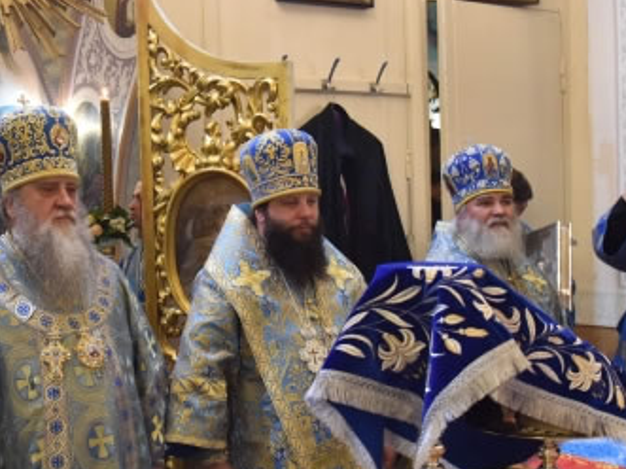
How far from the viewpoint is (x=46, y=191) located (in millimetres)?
3164

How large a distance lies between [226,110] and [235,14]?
1.95 feet

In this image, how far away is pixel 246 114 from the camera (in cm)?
462

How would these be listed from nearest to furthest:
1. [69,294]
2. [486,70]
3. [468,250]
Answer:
1. [69,294]
2. [468,250]
3. [486,70]

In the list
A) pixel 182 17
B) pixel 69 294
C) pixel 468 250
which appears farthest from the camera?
pixel 182 17

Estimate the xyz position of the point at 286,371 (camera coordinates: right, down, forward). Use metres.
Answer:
(-0.08, 0.41, 3.24)

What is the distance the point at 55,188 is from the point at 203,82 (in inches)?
62.3

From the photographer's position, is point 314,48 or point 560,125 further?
point 560,125

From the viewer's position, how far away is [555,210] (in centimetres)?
694

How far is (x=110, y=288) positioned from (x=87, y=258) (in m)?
0.12

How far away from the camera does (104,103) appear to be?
467 centimetres

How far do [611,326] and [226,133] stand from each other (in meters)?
2.86

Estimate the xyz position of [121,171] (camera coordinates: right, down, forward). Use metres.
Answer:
(-0.83, -0.28, 4.66)

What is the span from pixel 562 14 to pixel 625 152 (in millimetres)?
1168

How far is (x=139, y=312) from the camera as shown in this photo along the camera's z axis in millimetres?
3331

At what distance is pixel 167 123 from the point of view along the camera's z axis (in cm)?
473

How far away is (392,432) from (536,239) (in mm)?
4385

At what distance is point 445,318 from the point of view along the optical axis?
1720 mm

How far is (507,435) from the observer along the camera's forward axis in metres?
2.00

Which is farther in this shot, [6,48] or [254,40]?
[254,40]

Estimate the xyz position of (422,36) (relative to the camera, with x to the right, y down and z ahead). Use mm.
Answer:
(606, -1110, 6213)

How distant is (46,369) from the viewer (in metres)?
3.02

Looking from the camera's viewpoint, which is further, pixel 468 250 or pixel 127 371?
pixel 468 250
